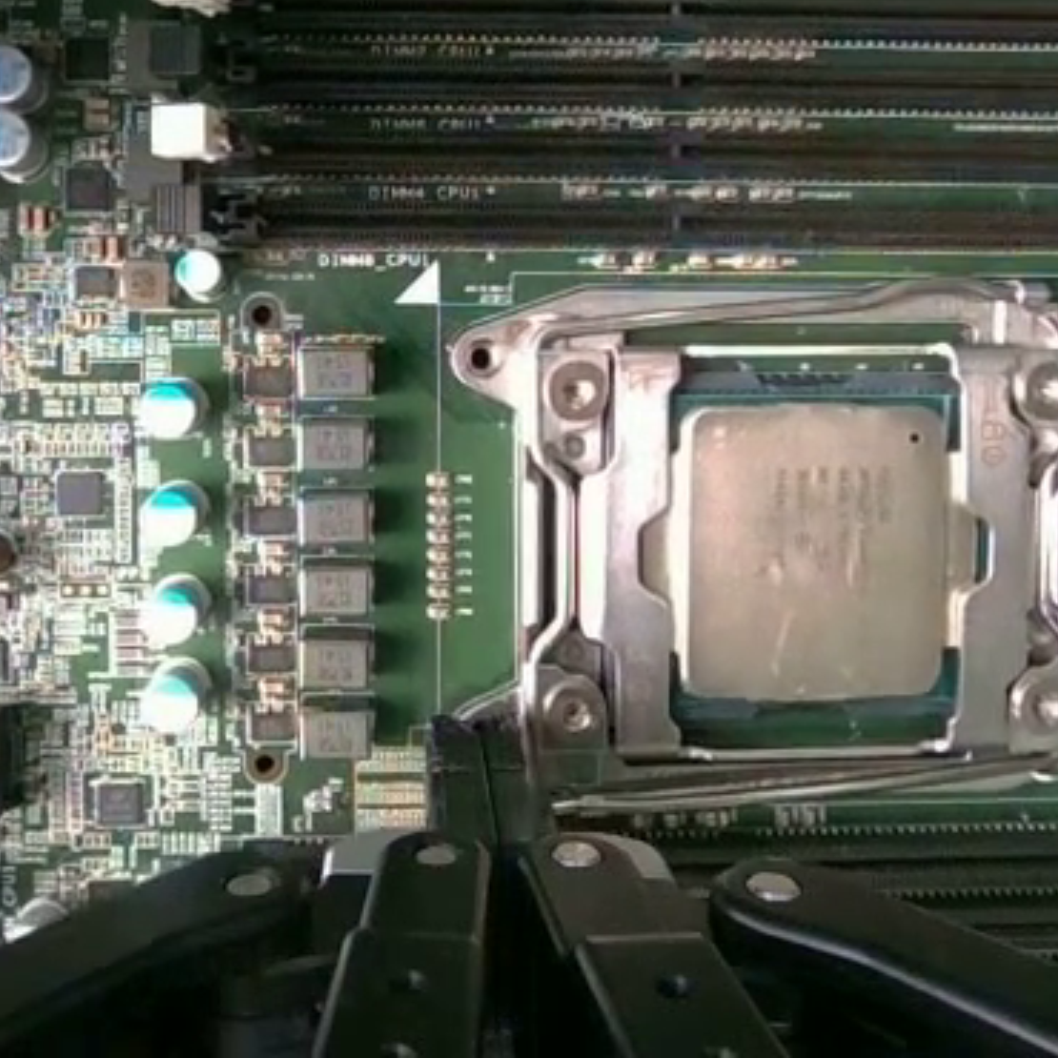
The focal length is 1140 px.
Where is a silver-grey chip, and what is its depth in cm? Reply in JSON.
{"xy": [333, 516], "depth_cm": 16.2}
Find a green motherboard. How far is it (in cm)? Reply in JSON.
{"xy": [4, 315], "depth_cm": 16.7}
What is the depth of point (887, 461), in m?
0.163
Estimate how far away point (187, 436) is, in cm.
16.7
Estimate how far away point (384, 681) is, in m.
0.170
